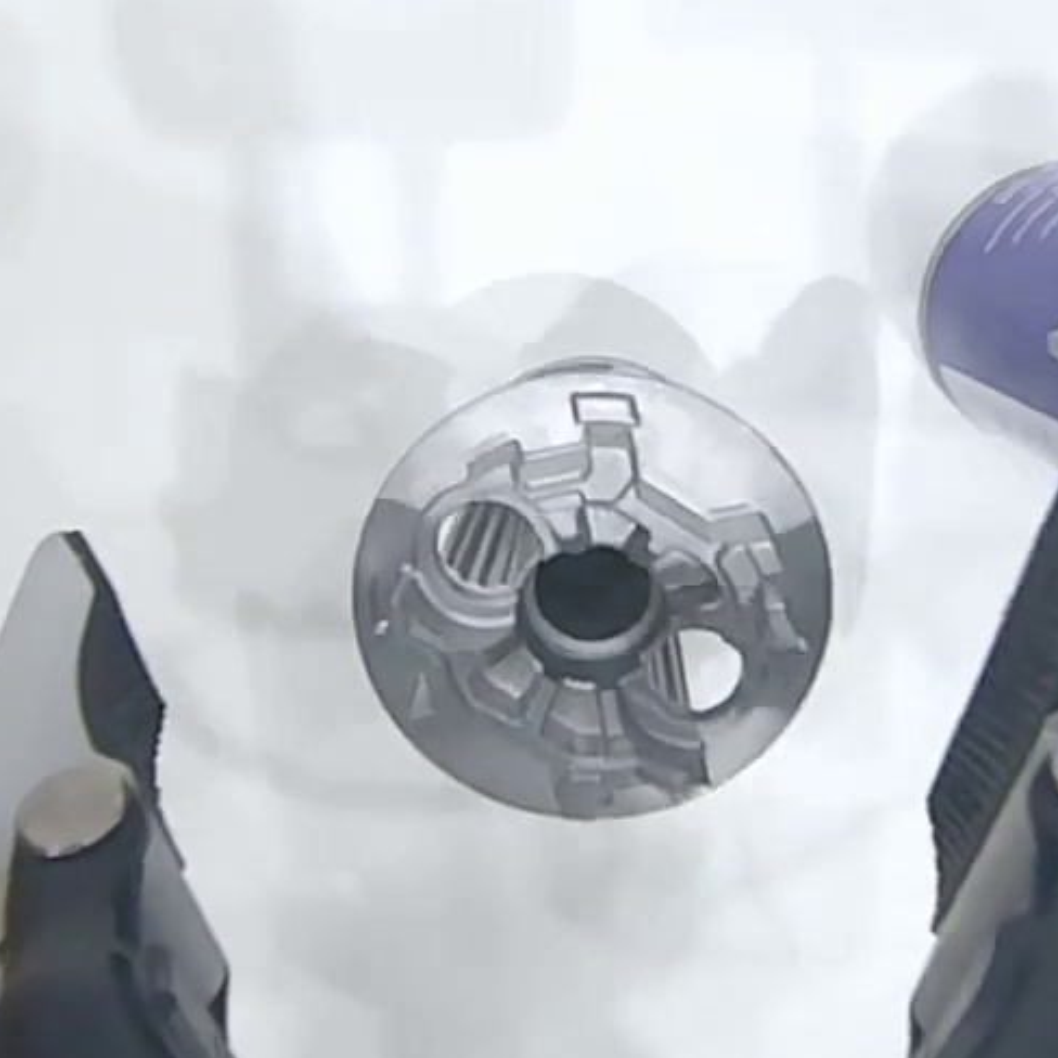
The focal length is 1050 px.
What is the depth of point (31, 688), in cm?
9.6
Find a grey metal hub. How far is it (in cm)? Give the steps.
Position in the image: (595, 577)
Endpoints: (383, 699), (801, 490)
Size in the image = √((801 - 383)² + (699 - 490)²) = 467 px
Real size ≈ 4.9 cm
Distance = focal length × real size / size in the image = 1050 × 4.9 / 467 = 11.0 cm
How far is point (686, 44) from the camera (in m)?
0.16
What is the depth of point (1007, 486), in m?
0.18
